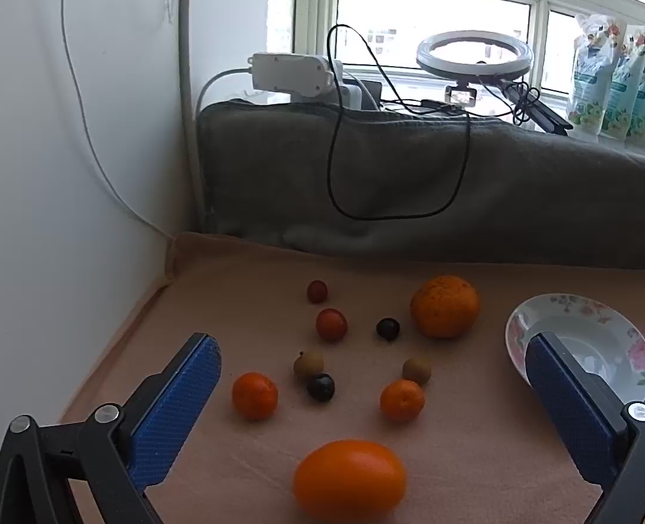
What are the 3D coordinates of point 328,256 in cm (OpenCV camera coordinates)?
(0.8, -0.7, 48.0)

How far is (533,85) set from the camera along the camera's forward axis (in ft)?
3.056

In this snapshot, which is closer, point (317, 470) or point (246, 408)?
point (317, 470)

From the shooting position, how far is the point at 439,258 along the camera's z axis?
450mm

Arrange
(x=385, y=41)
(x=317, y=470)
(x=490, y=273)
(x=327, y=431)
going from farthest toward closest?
(x=385, y=41)
(x=490, y=273)
(x=327, y=431)
(x=317, y=470)

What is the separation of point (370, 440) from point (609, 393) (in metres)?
0.243

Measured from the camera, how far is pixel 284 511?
22.1cm

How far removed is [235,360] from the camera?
13.83 inches

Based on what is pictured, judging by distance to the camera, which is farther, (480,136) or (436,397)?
(480,136)

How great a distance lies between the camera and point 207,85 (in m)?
0.438

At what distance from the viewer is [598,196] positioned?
0.365m

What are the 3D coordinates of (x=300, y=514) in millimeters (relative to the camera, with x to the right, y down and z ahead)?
(-23, 185, 220)

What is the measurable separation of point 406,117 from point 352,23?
2.803 feet

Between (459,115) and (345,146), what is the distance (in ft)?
0.534

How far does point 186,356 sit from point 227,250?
1.285 feet

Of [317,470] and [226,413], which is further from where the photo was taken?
[226,413]

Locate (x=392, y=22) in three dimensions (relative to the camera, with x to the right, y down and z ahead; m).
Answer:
(0.202, -0.767, 0.964)

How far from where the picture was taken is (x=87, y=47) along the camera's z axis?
0.239m

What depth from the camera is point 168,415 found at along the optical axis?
81 mm

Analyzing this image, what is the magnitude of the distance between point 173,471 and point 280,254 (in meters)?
0.310

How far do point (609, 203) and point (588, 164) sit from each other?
7.2 centimetres

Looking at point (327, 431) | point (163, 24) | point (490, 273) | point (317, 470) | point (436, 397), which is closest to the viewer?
point (317, 470)

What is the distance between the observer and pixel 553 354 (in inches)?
3.28
